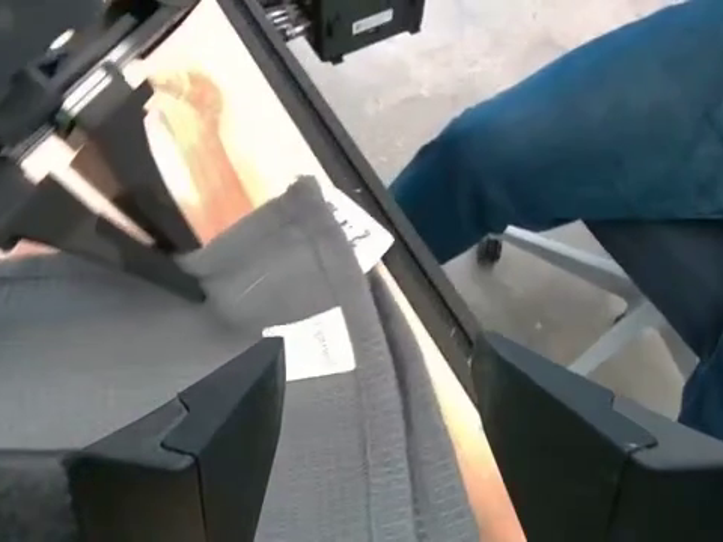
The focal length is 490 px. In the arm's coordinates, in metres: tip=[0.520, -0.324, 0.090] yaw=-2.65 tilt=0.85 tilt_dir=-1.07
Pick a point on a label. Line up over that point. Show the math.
Label: pixel (312, 345)
Where the gripper would land: (371, 430)
Gap right in the picture ≈ -0.022 m
Gap up in the picture ≈ 0.033 m
Picture right, in the arm's axes = (cos(yaw), sin(yaw)) = (cos(-2.65), sin(-2.65)) = (-0.882, -0.472)
Picture up, in the arm's axes = (-sin(yaw), cos(yaw)) = (0.472, -0.882)
Move = gap right × picture right + gap up × picture up = -0.022 × (-0.882, -0.472) + 0.033 × (0.472, -0.882) = (0.035, -0.019) m
Goal = tip + move = (0.520, -0.324) + (0.035, -0.019) = (0.555, -0.343) m
Length of the move = √(0.035² + (-0.019)²) = 0.040 m
Lined up already (within 0.02 m)? 0.040 ≥ 0.02, so no
